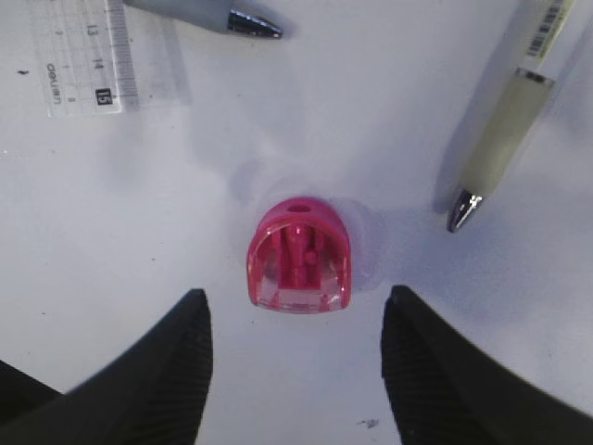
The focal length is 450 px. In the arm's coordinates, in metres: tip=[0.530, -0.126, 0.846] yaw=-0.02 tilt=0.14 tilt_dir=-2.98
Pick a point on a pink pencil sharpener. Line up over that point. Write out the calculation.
Pink pencil sharpener: at (298, 255)
Going straight down, the gripper lands at: (305, 236)
Offset right in the image ≈ -0.003 m
Offset up in the image ≈ -0.008 m
Image right, in the arm's axes = (cos(yaw), sin(yaw)) = (cos(-0.02), sin(-0.02)) = (1.000, -0.020)
Image up, in the arm's axes = (-sin(yaw), cos(yaw)) = (0.020, 1.000)
Move = offset right * image right + offset up * image up = -0.003 * (1.000, -0.020) + (-0.008) * (0.020, 1.000) = (-0.003, -0.008) m
Target = tip + move = (0.530, -0.126) + (-0.003, -0.008) = (0.527, -0.134) m
Length of the move = sqrt((-0.003)^2 + (-0.008)^2) = 0.009 m
Lined up before moving (within 0.02 m)? 0.009 < 0.02, so yes
